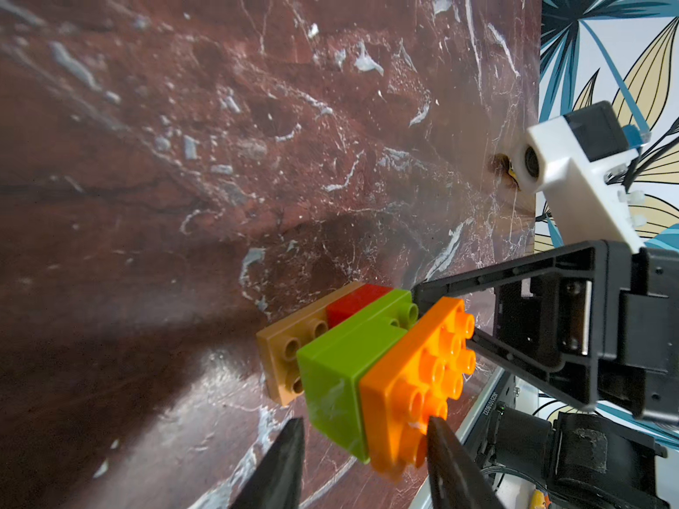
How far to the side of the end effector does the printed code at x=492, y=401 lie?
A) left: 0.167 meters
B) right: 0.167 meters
B)
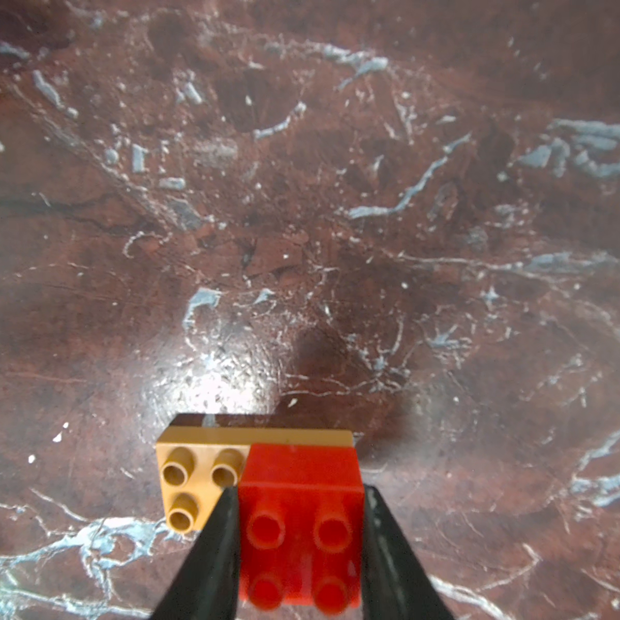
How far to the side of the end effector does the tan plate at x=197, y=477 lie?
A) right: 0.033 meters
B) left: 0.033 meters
B)
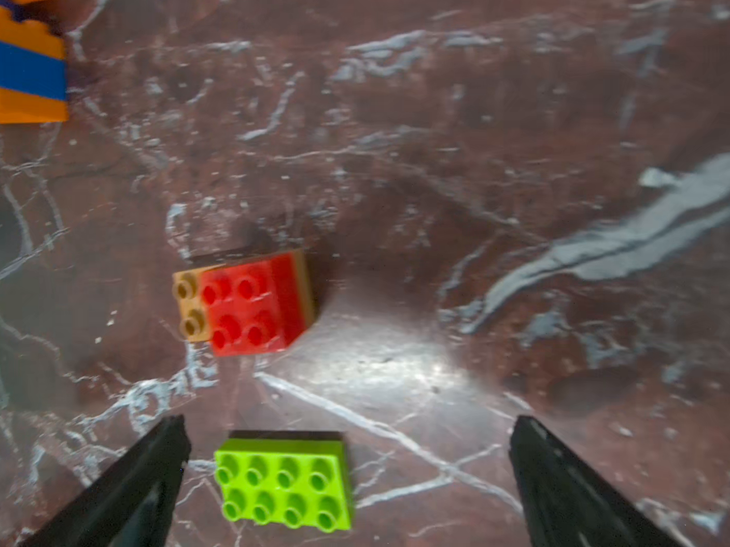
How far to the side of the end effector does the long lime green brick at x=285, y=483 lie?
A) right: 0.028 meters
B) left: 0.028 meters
B)
